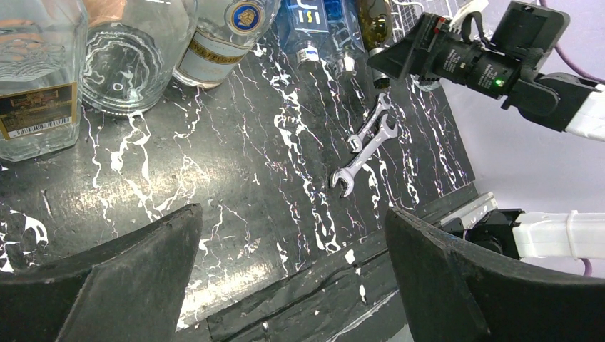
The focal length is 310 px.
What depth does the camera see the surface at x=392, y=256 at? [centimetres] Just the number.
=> 13.7
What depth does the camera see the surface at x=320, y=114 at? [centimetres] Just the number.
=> 50.2
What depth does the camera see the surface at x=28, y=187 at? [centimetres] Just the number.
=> 27.0
